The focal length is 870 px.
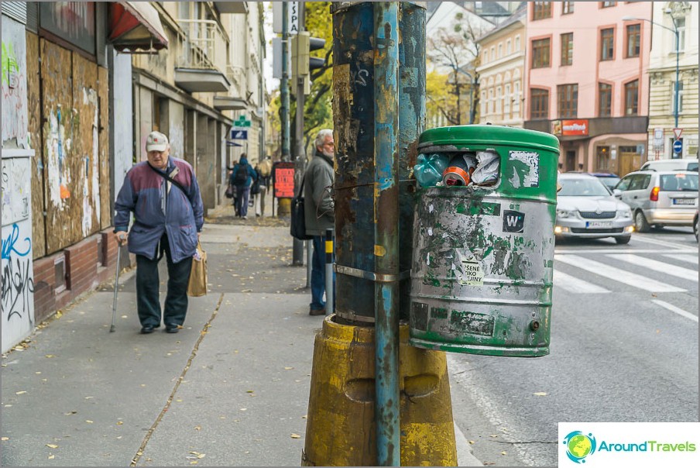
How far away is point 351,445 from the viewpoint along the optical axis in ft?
10.4

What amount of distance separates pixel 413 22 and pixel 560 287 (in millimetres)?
9123

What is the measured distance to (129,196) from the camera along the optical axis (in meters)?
7.60

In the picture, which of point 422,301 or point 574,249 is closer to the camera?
point 422,301

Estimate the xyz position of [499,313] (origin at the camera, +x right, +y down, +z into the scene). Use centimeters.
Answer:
(50, 26, 291)

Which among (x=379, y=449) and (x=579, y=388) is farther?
(x=579, y=388)

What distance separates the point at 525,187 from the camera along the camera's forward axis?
296cm

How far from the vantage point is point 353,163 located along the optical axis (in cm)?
322

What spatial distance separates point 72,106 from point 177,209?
279cm

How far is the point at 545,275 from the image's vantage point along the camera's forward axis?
3002 millimetres

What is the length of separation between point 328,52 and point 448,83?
1731 inches

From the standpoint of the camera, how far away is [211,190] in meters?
26.5

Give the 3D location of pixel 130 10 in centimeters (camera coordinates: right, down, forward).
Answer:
(-251, -256, 1002)

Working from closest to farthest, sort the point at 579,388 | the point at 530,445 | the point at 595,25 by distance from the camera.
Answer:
the point at 530,445, the point at 579,388, the point at 595,25

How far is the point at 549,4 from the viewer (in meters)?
63.6

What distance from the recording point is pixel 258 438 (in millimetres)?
4977

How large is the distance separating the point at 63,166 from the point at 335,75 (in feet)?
21.9

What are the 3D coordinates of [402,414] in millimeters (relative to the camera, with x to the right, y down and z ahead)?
(192, 665, 3219)

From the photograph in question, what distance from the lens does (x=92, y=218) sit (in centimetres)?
1066

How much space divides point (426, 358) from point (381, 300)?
0.30 m

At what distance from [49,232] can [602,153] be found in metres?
54.9

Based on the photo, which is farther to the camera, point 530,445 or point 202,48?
point 202,48

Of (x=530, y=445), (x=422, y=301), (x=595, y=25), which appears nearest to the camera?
(x=422, y=301)
